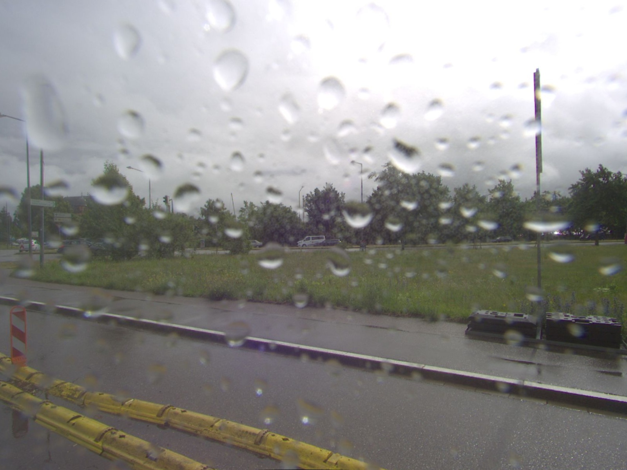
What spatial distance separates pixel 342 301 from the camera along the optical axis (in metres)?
7.96

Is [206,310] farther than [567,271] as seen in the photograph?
No

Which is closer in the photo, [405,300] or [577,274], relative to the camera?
[405,300]

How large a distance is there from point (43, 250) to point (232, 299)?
43.4 metres

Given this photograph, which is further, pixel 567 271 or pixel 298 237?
pixel 298 237

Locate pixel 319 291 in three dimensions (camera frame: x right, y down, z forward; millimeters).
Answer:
(129, 1213, 8482)

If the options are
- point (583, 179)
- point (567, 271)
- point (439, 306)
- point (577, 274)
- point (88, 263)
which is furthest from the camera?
point (583, 179)

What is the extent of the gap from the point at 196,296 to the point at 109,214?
16.3m

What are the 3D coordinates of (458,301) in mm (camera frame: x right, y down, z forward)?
(2893, 1290, 7783)

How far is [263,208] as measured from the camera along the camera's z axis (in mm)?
70698

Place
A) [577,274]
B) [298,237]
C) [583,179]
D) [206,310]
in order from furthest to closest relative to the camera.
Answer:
[298,237] > [583,179] > [577,274] > [206,310]

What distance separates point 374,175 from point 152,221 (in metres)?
28.5

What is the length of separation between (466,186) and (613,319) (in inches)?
3045

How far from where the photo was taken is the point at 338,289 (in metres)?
8.34

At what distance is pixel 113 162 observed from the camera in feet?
78.7

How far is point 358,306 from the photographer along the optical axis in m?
7.56

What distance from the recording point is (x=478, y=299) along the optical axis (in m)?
7.91

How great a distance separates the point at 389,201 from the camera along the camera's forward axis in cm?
4331

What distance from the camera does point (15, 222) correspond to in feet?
62.8

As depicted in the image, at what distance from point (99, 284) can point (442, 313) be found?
10237 mm

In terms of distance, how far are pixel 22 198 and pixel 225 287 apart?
16.8 metres

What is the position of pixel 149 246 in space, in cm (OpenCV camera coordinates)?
(-1071, 71, 2481)

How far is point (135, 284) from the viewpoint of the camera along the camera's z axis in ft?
36.1
